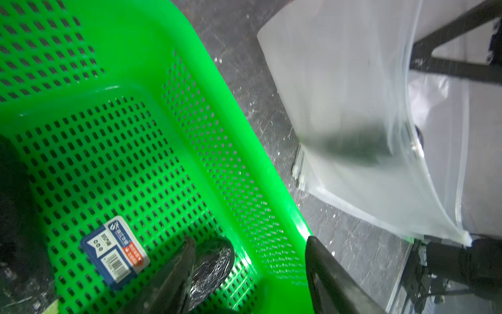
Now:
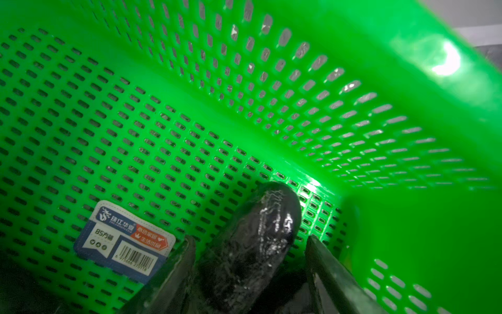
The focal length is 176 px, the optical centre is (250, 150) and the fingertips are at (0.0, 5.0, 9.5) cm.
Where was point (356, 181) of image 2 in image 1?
[270, 268]
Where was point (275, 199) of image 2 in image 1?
[226, 254]
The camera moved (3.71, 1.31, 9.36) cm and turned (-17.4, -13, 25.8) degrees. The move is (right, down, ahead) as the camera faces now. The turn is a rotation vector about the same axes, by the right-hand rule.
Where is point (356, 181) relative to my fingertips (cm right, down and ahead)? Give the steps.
Match in image 1: (270, 268)
Lens distortion: small, but non-square pixels can throw off triangulation
Depth by eye: about 12.7 cm
Right of the camera = (x - centre x) * depth / focal length = (356 - 250) * 12.7 / 176 = 7.6 cm
Down from the camera = (y - centre y) * depth / focal length = (181 - 150) * 12.7 / 176 = 2.2 cm
From the fingertips = (right, down, depth) - fingertips = (7.6, 2.2, 12.7) - (0.0, 5.0, 9.5) = (7.6, -2.8, 3.2) cm
Is that point where the fingertips would close? no
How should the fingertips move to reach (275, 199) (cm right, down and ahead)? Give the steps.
Match in image 1: (226, 254)
Lens distortion: small, but non-square pixels can throw off triangulation
Depth by eye: about 10.2 cm
Right of the camera = (x - centre x) * depth / focal length = (275 - 250) * 10.2 / 176 = 1.4 cm
Down from the camera = (y - centre y) * depth / focal length = (199 - 150) * 10.2 / 176 = 2.8 cm
From the fingertips = (right, down, depth) - fingertips = (1.4, 2.8, 10.2) - (0.0, 5.0, 9.5) = (1.4, -2.2, 0.7) cm
Is that point where the fingertips would close? no
